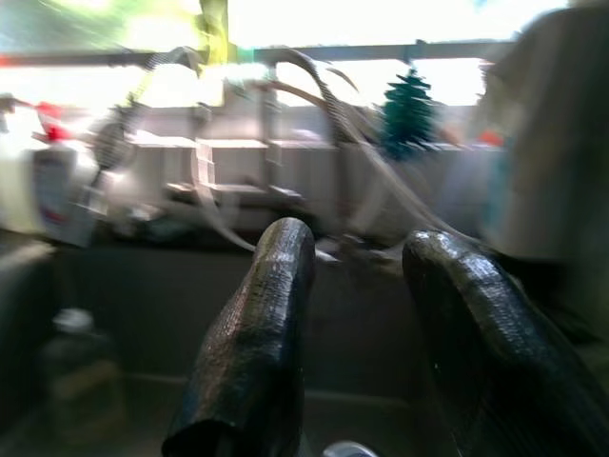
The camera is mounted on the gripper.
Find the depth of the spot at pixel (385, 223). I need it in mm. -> 501 millimeters
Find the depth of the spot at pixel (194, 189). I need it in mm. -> 497 millimeters
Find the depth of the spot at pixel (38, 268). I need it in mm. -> 516 millimeters
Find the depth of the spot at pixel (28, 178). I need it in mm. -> 515 millimeters
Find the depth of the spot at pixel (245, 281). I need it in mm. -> 72 millimeters
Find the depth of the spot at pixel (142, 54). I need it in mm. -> 540 millimeters
